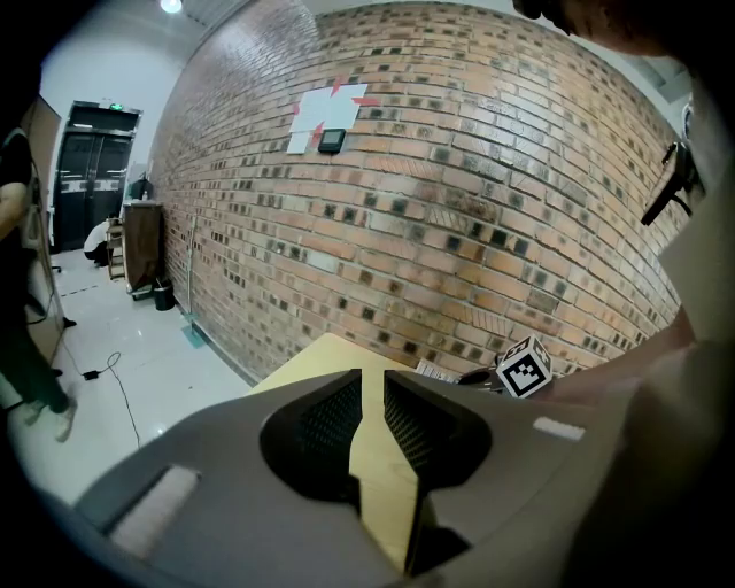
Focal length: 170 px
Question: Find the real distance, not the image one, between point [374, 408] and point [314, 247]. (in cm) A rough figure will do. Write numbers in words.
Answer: Fifty-five centimetres.

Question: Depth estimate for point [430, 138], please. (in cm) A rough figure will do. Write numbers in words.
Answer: Forty centimetres.

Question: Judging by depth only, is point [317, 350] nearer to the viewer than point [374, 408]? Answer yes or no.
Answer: No.

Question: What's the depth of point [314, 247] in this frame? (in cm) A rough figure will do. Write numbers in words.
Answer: Sixty centimetres.

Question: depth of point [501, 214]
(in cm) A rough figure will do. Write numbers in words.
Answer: Forty centimetres.

